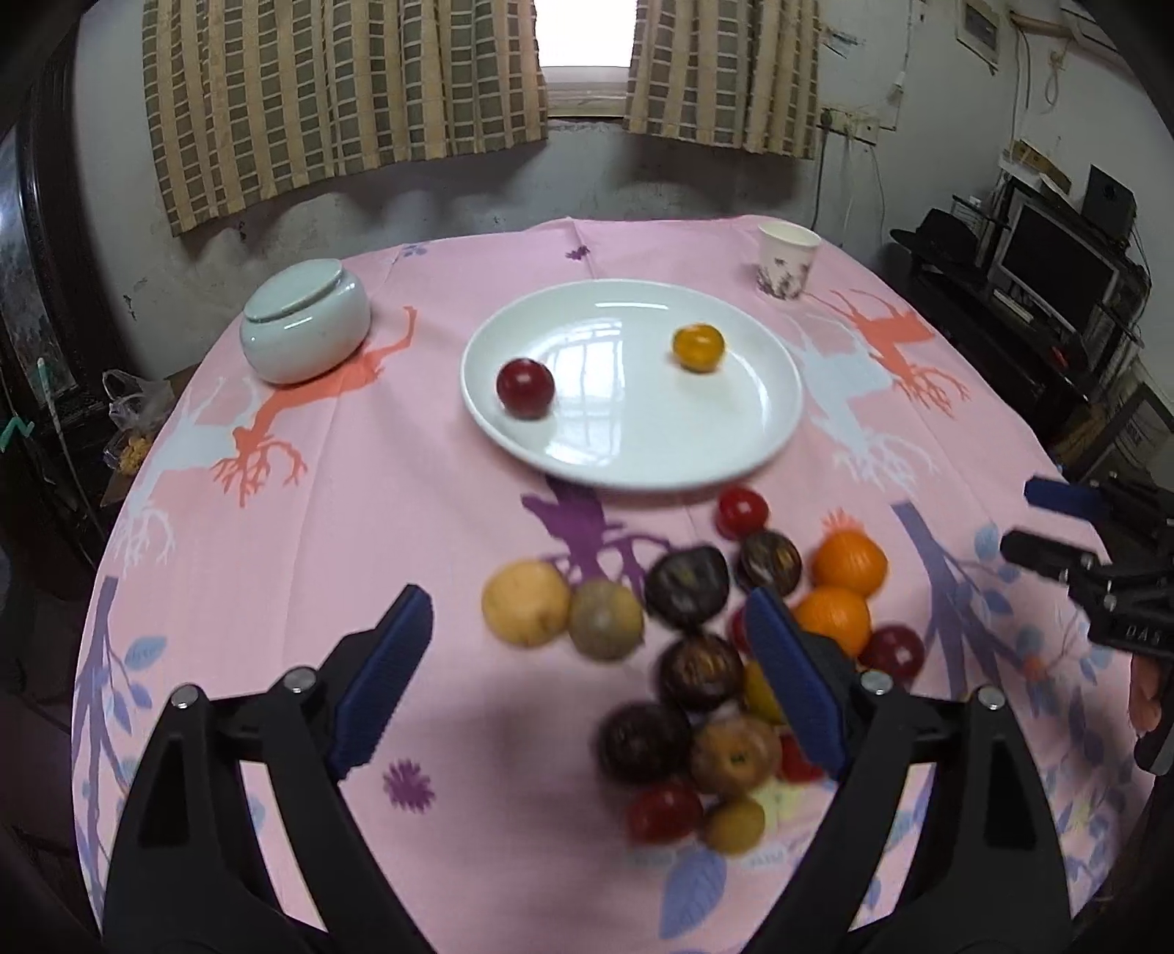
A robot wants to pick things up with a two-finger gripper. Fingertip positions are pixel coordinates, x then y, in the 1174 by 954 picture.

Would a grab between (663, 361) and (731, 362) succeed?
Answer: Yes

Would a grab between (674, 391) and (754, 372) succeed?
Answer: No

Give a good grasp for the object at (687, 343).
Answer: [[655, 363], [732, 352]]

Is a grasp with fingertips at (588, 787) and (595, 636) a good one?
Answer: No

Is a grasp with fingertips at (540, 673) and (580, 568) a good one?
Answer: Yes

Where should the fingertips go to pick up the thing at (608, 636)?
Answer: [[551, 671], [574, 563]]

